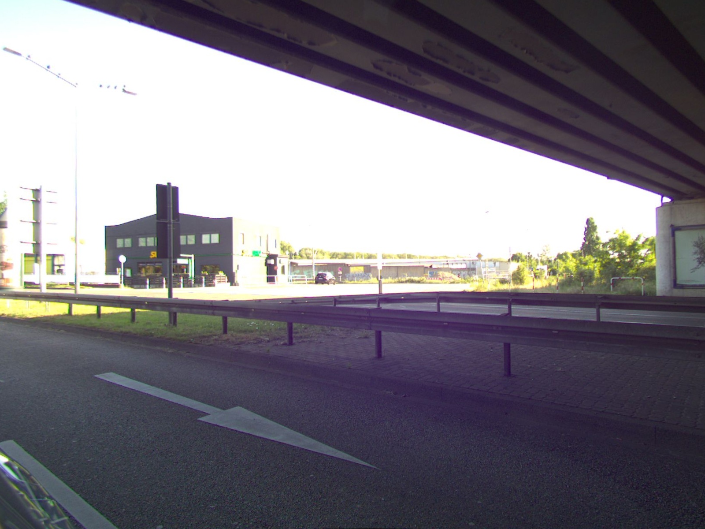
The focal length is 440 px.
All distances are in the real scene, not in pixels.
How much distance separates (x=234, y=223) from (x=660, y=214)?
39635mm

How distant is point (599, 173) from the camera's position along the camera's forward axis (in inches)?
631

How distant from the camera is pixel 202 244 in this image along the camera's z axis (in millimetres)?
49748

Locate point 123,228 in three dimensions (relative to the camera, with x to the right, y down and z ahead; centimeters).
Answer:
(-2722, -417, 5356)

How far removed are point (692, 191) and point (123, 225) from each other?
54.6m

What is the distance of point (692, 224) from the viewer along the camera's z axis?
65.4 ft

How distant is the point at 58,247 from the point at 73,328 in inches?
524

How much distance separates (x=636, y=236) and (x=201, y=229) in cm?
4820

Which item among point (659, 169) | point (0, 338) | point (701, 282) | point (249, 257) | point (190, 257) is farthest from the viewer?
point (249, 257)

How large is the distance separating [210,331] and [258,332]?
988 mm

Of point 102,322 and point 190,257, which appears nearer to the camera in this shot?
point 102,322

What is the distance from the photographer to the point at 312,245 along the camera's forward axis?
78.6 metres

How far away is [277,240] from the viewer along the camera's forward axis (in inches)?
2265

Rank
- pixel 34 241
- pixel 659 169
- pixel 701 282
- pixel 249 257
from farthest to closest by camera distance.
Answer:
1. pixel 249 257
2. pixel 34 241
3. pixel 701 282
4. pixel 659 169

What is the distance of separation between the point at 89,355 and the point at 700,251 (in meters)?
23.9

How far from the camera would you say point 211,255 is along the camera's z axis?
4910 cm

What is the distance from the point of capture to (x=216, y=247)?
49.0 metres

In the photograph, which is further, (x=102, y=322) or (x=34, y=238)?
(x=34, y=238)

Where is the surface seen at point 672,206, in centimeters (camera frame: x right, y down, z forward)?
(1539, -270, 2049)

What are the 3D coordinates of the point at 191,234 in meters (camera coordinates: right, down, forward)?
(-18.02, -3.30, 50.18)

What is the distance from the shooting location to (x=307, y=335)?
901cm

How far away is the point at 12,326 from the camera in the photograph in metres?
13.6
